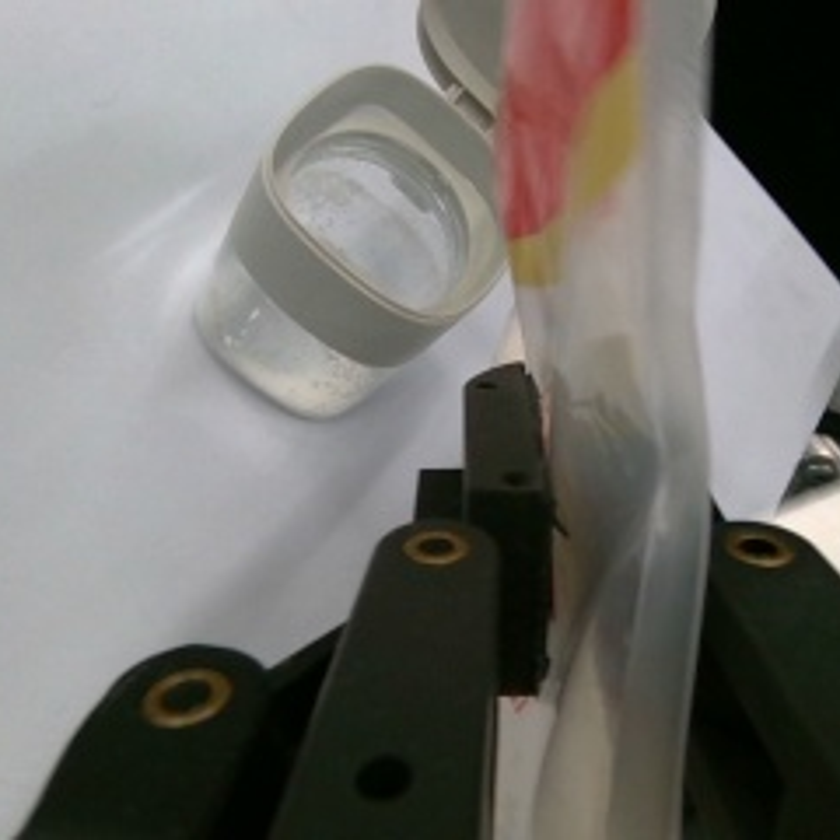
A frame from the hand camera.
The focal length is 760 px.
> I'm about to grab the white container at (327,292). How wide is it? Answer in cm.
6.7
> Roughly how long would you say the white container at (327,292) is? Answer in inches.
5.0
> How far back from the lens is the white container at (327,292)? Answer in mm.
208
